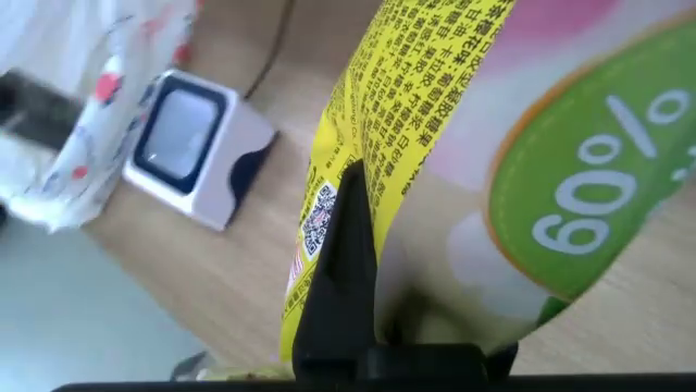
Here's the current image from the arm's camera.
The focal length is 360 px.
Question: i need the depth for the surface at (73,246)
Answer in a sentence.
Answer: It's roughly 139.6 cm from the lens.

Question: What depth would a depth sensor at the camera report for the surface at (593,363)? Answer in a sentence.
Answer: I'd estimate 21.8 cm.

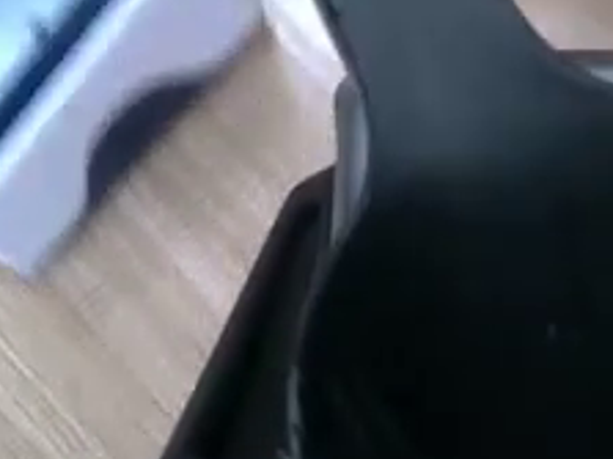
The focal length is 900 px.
Question: i need the depth for the surface at (551,12)
Answer in a sentence.
Answer: It's roughly 27.2 cm from the lens.

Question: What depth would a depth sensor at the camera report for the surface at (243,160)? Answer in a sentence.
Answer: I'd estimate 27.7 cm.

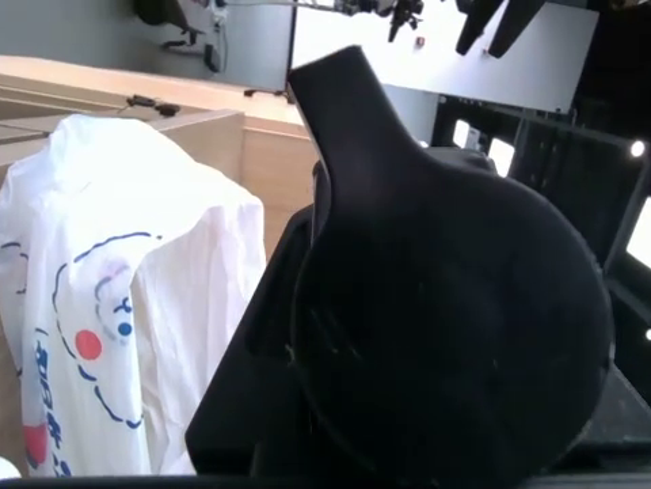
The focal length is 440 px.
Question: i need the depth for the surface at (266,220)
Answer in a sentence.
Answer: It's roughly 75.2 cm from the lens.

Question: What depth would a depth sensor at the camera report for the surface at (52,313)? Answer in a sentence.
Answer: I'd estimate 21.2 cm.

